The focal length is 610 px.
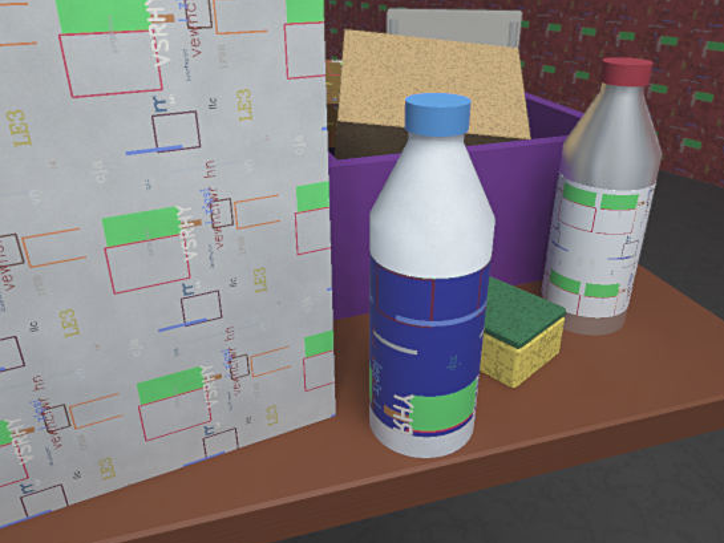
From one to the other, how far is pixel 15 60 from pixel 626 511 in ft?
4.394

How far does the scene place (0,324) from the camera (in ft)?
0.841

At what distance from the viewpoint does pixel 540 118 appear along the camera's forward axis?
575mm

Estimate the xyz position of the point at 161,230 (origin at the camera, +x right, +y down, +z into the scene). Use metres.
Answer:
(-0.088, -0.018, 0.269)

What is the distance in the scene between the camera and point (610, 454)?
0.372 m

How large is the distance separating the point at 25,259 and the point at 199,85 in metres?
0.100

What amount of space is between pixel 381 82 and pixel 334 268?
0.155 m

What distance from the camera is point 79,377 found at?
28.2 cm

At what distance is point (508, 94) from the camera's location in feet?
1.576

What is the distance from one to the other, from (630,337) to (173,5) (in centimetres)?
36.7

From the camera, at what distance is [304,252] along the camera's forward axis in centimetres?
30.7

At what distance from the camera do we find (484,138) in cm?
46.2

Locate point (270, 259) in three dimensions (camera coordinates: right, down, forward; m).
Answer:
(-0.045, -0.006, 0.300)

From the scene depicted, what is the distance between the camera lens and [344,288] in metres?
0.450

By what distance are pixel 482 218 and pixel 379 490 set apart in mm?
156

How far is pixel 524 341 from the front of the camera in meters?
0.371

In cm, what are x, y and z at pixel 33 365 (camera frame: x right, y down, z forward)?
(-14.4, 4.1, 27.0)
